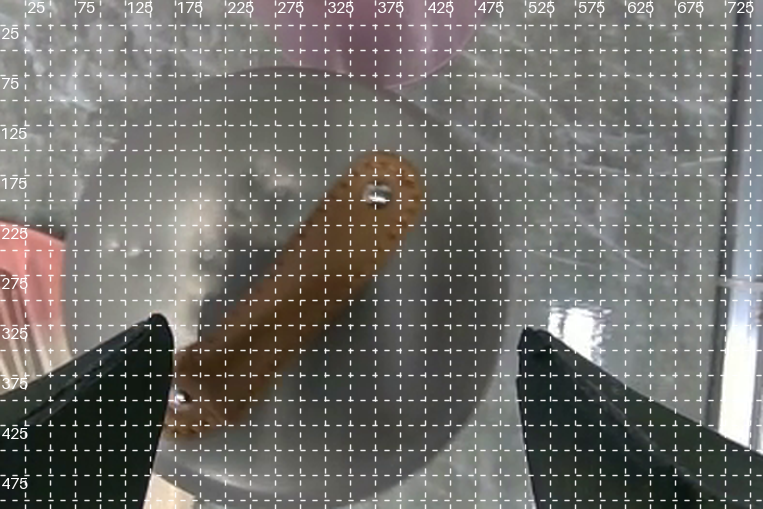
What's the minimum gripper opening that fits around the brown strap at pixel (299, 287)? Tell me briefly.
The breadth of the brown strap at pixel (299, 287) is about 1.8 cm.
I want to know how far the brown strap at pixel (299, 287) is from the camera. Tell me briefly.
The range from the camera to the brown strap at pixel (299, 287) is 16.4 cm.
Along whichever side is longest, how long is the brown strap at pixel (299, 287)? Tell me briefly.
Tip to tip, the brown strap at pixel (299, 287) measures about 8.3 cm.
